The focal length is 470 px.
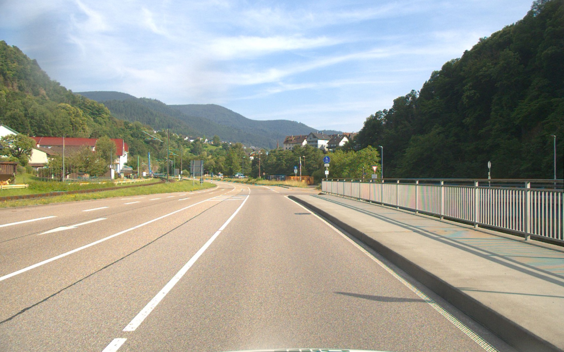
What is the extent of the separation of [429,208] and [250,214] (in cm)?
716

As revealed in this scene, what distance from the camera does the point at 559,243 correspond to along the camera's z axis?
902 centimetres

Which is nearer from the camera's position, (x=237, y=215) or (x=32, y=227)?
(x=32, y=227)

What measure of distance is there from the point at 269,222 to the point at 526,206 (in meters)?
8.38

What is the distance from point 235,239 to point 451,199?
21.6ft

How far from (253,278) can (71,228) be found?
8.60m

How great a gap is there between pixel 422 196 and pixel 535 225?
685 cm

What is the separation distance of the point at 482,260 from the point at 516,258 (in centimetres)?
57

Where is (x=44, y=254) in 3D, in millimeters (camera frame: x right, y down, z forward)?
(-4565, 1471, 8951)

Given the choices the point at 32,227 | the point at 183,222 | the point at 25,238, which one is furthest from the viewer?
the point at 183,222

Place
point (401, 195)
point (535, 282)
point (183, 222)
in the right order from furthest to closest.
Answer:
1. point (401, 195)
2. point (183, 222)
3. point (535, 282)

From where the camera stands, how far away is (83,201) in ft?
89.5

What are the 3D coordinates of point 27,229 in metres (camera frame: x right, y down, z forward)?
(-7.18, 1.49, 13.14)

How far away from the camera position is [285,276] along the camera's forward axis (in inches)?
284

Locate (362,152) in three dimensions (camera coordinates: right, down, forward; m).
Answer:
(11.86, -3.02, 73.97)

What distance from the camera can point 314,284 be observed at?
669 cm

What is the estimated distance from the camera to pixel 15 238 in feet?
36.8

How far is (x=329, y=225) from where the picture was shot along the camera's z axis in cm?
1507

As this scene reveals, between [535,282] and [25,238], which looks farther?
[25,238]

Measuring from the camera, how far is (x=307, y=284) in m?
6.65

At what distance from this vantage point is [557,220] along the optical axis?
28.6 ft

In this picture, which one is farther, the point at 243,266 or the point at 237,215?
the point at 237,215

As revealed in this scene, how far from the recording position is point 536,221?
957 centimetres
